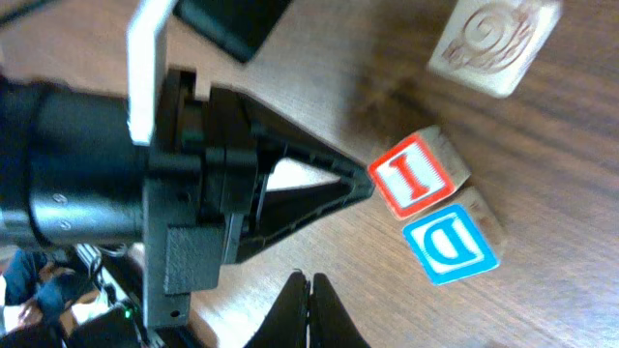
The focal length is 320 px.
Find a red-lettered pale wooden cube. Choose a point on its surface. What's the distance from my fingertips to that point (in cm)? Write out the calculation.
Where the fingertips would meet: at (306, 288), depth ≈ 9.5 cm
Red-lettered pale wooden cube: at (416, 176), depth ≈ 13.3 cm
Ahead = object depth − fingertip depth = 13.3 − 9.5 = 3.8 cm
Right of the fingertips ≈ 4.7 cm
Down from the fingertips ≈ -3.3 cm
Total distance = √(ahead² + right² + down²) = √(3.8² + 4.7² + (-3.3)²) = 6.9 cm
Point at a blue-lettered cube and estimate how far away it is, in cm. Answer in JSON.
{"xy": [450, 248], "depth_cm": 12.9}
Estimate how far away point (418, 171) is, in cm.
13.2
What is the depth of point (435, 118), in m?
0.15
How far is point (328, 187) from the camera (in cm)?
15.6
